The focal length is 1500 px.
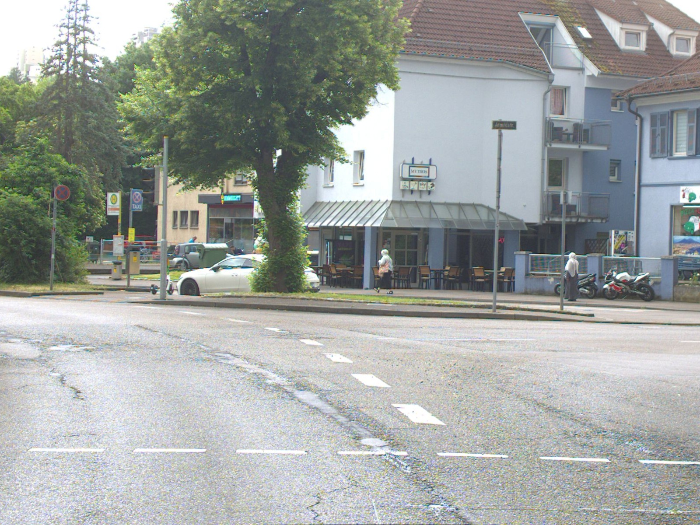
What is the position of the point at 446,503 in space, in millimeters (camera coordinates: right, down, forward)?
(554, 1377, 8622)

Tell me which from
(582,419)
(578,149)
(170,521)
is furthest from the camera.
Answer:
(578,149)

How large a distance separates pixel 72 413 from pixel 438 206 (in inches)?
1761

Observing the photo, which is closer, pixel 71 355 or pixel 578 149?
pixel 71 355

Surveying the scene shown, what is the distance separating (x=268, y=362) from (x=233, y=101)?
21.1 m

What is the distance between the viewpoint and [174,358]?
60.9 feet

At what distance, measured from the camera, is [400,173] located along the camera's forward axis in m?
56.8

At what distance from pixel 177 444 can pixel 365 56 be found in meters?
28.6

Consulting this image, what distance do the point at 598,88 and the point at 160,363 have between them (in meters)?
45.0

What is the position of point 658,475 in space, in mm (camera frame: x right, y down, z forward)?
(2062, 1417, 10007)

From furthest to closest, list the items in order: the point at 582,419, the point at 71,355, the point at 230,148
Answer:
1. the point at 230,148
2. the point at 71,355
3. the point at 582,419

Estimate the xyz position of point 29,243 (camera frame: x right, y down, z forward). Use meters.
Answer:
(-9.20, -0.53, 43.15)

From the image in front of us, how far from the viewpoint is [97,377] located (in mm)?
16156

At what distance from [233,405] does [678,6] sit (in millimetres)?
56056

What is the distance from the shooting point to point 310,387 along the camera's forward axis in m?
15.5

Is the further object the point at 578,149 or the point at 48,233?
the point at 578,149

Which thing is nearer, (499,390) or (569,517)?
(569,517)

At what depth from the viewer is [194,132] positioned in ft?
125

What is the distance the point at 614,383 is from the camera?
1710 cm

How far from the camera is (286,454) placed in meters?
10.5

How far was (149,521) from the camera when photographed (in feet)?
25.9

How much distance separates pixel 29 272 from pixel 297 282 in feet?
30.8

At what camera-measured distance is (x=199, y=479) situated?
30.4 ft
